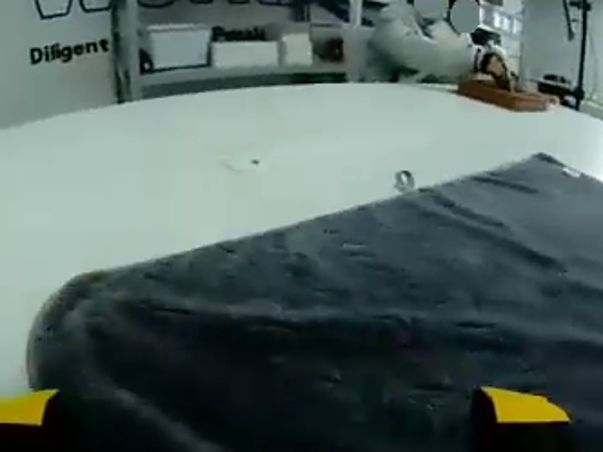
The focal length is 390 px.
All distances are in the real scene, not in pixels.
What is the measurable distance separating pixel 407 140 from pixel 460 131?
17.6cm

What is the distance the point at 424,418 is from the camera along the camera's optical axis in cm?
15.4

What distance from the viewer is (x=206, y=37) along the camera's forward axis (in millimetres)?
2122

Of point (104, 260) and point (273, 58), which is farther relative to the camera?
point (273, 58)

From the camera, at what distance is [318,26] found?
281.0 centimetres

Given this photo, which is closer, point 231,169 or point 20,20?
point 231,169

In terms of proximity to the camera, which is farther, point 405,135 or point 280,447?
point 405,135

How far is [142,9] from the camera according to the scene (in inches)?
83.09

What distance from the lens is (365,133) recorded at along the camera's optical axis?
61.5 cm

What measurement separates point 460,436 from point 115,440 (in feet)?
0.493

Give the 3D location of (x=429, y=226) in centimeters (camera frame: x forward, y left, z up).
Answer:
(31.7, -11.0, 0.0)

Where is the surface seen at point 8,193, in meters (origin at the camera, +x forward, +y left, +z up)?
(0.362, 0.349, 0.040)

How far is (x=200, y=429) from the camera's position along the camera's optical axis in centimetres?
14.2

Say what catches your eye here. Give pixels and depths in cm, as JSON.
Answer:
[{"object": "white table", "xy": [148, 186], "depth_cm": 38.7}, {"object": "dark grey towel", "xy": [402, 338], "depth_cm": 20.0}]

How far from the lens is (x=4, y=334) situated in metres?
0.177

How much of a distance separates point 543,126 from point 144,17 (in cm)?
239.5

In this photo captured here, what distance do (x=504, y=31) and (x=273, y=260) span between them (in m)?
4.800

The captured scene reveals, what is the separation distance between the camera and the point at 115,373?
0.162 m
